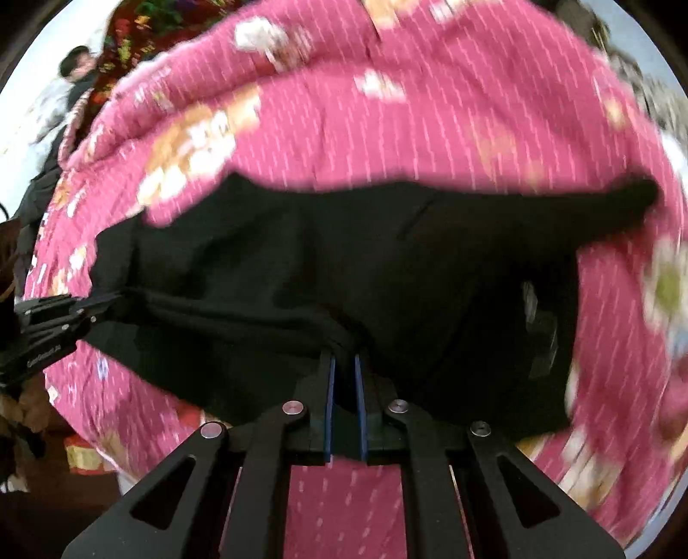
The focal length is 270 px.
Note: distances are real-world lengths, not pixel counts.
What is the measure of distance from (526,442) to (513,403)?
0.04 m

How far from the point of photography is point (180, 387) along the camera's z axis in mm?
208

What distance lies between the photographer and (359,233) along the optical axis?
0.634 feet

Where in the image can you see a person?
[78,69]

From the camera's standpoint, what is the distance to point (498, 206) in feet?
0.56

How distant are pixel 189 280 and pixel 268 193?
109 mm

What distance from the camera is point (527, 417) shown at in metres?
0.13

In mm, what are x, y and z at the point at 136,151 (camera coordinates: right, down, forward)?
(-448, -298, 391)

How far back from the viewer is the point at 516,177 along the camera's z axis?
0.19 m

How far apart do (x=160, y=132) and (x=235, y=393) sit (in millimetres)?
520

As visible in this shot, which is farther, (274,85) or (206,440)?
(274,85)

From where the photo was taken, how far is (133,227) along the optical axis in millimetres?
247

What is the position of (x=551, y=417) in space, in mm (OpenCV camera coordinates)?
(147, 91, 125)

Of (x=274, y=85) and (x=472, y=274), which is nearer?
(x=472, y=274)

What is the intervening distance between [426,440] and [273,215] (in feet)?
0.68

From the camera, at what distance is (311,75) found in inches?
11.62

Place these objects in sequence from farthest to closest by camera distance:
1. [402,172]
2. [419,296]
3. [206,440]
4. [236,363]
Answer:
[402,172]
[236,363]
[419,296]
[206,440]

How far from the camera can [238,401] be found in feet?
0.61
